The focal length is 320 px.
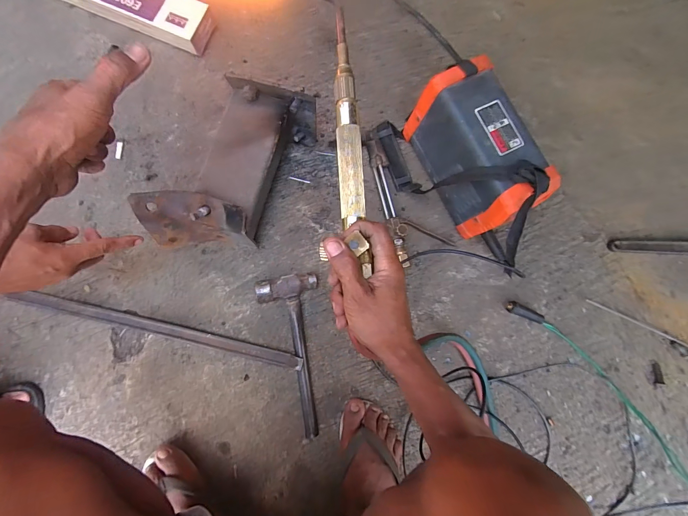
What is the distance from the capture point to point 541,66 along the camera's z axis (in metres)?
0.666

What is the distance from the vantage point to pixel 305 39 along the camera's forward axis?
657mm

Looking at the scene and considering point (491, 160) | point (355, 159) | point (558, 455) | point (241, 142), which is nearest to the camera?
point (355, 159)

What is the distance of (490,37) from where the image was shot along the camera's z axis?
2.256ft

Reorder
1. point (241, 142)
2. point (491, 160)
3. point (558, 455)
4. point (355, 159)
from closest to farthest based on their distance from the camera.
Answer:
point (355, 159), point (491, 160), point (241, 142), point (558, 455)

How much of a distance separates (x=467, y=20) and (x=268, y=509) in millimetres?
1001

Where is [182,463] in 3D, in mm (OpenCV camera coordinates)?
(-253, 323, 508)

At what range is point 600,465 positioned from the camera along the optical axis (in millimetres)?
597

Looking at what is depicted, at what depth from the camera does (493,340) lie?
0.602 m

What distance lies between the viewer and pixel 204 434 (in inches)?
21.04

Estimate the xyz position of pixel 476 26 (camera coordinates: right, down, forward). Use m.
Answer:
(0.280, -0.489, 0.683)

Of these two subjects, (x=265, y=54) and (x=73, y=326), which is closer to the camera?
(x=73, y=326)

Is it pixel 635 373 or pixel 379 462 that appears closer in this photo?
pixel 379 462

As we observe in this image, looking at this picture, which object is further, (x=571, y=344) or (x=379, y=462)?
(x=571, y=344)

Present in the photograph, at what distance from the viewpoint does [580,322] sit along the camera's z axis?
2.070ft

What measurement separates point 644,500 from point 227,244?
0.897 m

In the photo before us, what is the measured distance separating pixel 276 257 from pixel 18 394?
0.472 m

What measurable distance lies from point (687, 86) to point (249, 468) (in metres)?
1.105

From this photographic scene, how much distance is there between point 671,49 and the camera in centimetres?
69.8

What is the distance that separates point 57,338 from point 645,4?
139.3 centimetres

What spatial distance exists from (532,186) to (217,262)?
51.7 centimetres

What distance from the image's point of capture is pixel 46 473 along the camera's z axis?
0.811 feet

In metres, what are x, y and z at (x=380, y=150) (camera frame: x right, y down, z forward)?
(0.069, -0.203, 0.611)
